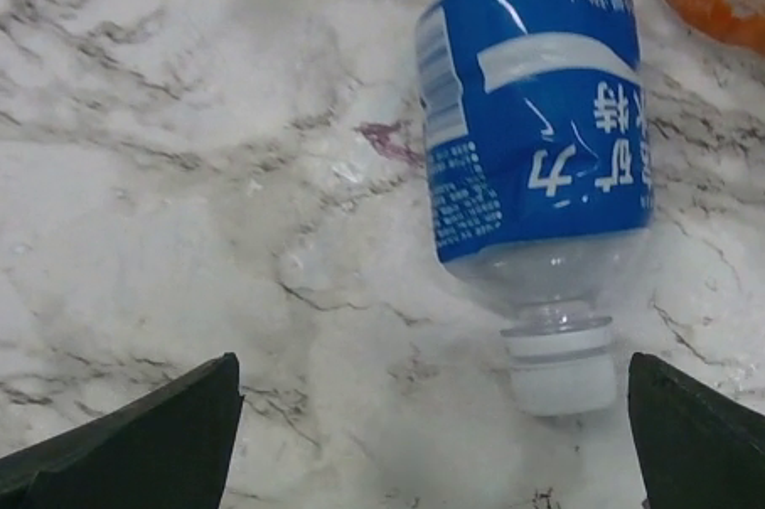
**Question:** I'm trying to figure out which is smaller in real life, the blue label or the white cap near (561, 371). Which is it? Answer in JSON.
**Answer:** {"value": "white cap"}

**Question:** Work out the camera-relative left/right, up/down and forward/back move that takes the white cap near (561, 371) to the spot where the blue label near (528, 51) is. Give it in inches. Positive means right and down and forward. Answer in JSON.
**Answer:** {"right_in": -0.5, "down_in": -3.2, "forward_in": -0.9}

